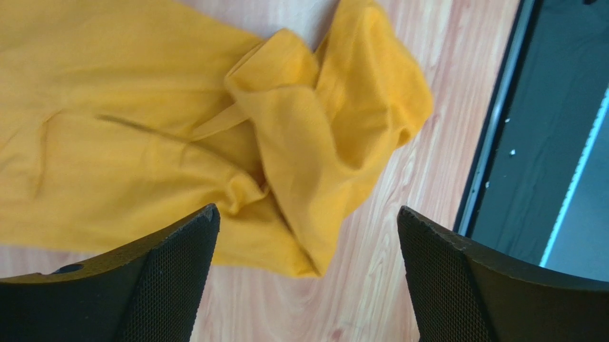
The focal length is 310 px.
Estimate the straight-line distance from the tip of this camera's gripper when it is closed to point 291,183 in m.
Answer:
0.101

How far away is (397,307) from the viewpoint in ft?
1.192

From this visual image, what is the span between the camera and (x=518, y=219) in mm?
362

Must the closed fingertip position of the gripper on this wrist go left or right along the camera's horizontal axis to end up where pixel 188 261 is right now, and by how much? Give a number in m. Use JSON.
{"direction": "left", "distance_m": 0.043}

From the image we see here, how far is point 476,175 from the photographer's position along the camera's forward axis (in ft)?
1.092

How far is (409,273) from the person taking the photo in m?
0.129

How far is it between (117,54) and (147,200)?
112mm

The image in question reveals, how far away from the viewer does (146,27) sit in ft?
0.715

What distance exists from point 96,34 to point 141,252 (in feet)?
0.656

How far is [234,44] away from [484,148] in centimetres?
26.8

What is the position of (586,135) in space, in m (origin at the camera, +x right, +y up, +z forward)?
(0.314, 0.044, 0.345)

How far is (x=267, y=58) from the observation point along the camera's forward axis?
235mm

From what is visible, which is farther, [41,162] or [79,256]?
[79,256]

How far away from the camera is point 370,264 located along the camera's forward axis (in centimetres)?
33.4

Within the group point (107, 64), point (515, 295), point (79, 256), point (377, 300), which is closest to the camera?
point (515, 295)

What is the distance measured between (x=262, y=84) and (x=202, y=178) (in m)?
0.090

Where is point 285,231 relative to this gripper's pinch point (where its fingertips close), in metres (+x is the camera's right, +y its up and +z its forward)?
(-0.020, -0.032, 0.128)

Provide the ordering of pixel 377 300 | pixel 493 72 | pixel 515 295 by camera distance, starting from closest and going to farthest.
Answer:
pixel 515 295 < pixel 493 72 < pixel 377 300

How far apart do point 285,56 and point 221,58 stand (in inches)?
1.93

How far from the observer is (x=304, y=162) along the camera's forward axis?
0.239 meters

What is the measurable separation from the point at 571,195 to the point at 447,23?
269 millimetres

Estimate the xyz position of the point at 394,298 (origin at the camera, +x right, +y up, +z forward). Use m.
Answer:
(0.100, -0.145, 0.358)

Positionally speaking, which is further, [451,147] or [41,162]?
[451,147]

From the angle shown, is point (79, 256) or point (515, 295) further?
point (79, 256)

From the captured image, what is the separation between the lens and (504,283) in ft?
0.223

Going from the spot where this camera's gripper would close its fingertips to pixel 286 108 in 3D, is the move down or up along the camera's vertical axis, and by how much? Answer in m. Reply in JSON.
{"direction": "up", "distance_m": 0.067}

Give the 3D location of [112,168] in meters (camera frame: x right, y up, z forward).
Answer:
(-0.154, 0.004, 0.241)
